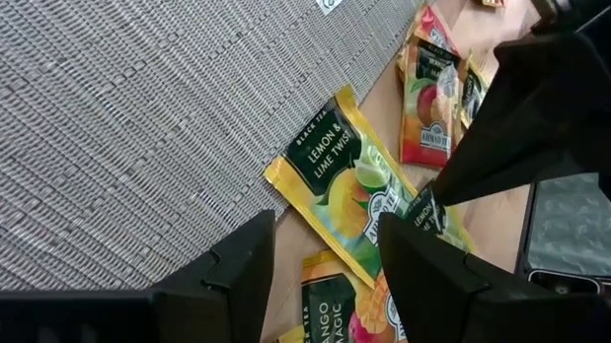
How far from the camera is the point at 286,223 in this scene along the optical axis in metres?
0.131

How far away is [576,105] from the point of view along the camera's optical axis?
4.66 inches

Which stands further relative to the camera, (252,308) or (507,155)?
(507,155)

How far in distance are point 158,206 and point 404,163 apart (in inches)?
5.28

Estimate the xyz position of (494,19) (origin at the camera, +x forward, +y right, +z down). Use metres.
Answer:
(0.308, 0.183, -0.148)

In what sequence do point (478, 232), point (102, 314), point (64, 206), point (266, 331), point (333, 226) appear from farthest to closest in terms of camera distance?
point (478, 232) → point (333, 226) → point (266, 331) → point (64, 206) → point (102, 314)

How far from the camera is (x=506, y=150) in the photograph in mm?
135

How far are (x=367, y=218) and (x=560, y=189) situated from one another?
99.91 inches

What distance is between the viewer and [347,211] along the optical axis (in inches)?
5.84

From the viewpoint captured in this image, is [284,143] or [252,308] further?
[284,143]

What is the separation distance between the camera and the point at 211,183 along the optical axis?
4.43 inches

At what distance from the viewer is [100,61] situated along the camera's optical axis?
0.095m

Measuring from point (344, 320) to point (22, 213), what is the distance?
0.393 feet

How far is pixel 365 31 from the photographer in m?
0.178

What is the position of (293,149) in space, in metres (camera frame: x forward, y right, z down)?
(0.135, -0.005, -0.009)

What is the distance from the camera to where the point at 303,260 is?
0.133 meters

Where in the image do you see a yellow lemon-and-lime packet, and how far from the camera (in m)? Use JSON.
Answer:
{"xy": [343, 179], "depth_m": 0.149}

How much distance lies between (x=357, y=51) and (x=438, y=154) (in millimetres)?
82
